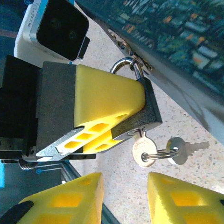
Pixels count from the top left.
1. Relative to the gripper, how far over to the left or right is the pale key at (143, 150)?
Right: 10mm.
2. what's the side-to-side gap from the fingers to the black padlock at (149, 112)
Right: 13mm.
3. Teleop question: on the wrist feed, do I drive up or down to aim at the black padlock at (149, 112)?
Up.
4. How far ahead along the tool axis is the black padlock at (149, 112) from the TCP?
20mm.
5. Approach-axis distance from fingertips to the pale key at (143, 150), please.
13mm.
